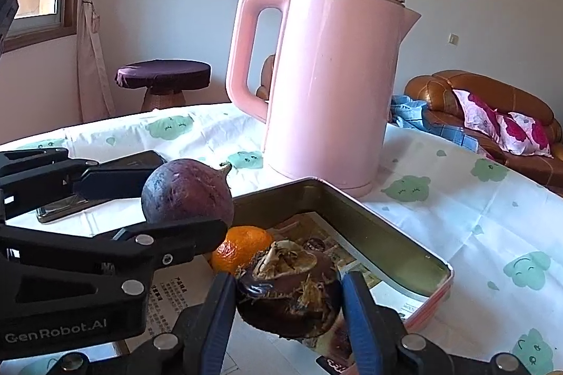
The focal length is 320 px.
Operator: Should I tell a person facing the camera to turn to their left from the orange at 243,241 to find the pink kettle?
Robot: yes
Operator: To slide the white cloth at 547,286 away from the centre of the photo, which side of it should you push on, left or right?
Robot: left
Operator: Imagine showing someone this image flipped left-to-right; which object would they see farther right, the pink kettle or the orange at 243,241?
Robot: the orange
Operator: Printing this photo line by line beginning at the top, would the pink kettle start printing earlier than the orange at 243,241?
Robot: yes
Operator: Turning the picture 90 degrees anticlockwise into portrait, which half would hold the white cloth at 547,286, the bottom or top?
Robot: top
